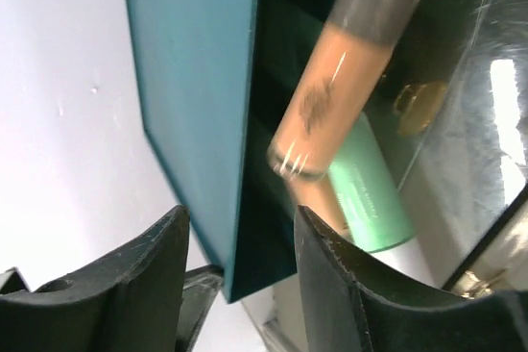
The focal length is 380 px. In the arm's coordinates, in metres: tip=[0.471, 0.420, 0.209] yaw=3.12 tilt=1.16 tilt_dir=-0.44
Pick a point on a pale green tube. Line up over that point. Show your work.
Pale green tube: pixel (378, 220)
Going straight down, the gripper lands at: (522, 134)
Offset right in the image: about 0.003 m
Offset up in the image: about -0.027 m
Image right, in the arm's axes = (cos(yaw), sin(yaw)) = (cos(3.12), sin(3.12)) = (-1.000, 0.022)
Image up, in the arm's axes = (-sin(yaw), cos(yaw)) = (-0.022, -1.000)
Move = offset right * image right + offset up * image up = 0.003 * (-1.000, 0.022) + (-0.027) * (-0.022, -1.000) = (-0.002, 0.027) m
New position = tip + move = (0.471, 0.420) + (-0.002, 0.027) = (0.469, 0.447) m
Length of the move = sqrt((-0.002)^2 + 0.027^2) = 0.027 m
Already lined up (within 0.02 m)? 0.027 >= 0.02, so no
